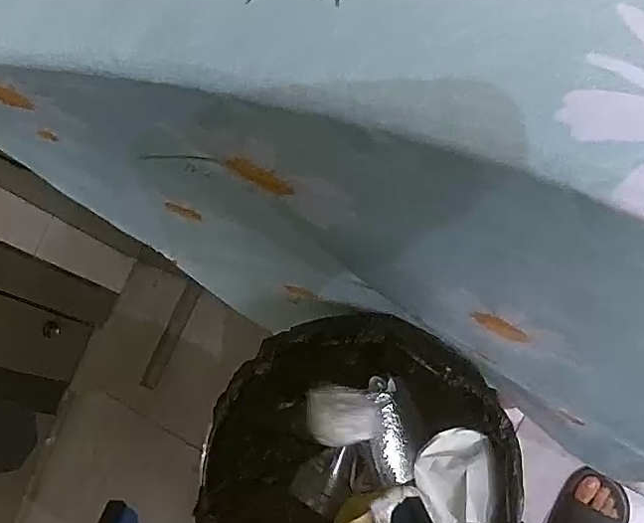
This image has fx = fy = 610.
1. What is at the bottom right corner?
A foot in a dark sandal
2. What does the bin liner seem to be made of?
It seems to be made of thin plastic.
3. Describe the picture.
A bin with a black liner holds white, silvery and clear rubbish, beside a hanging light blue flowered cloth on a tiled floor, with a sandalled foot at the lower right.
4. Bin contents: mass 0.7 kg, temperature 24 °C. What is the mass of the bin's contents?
0.7 kg
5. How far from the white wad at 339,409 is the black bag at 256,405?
70mm.
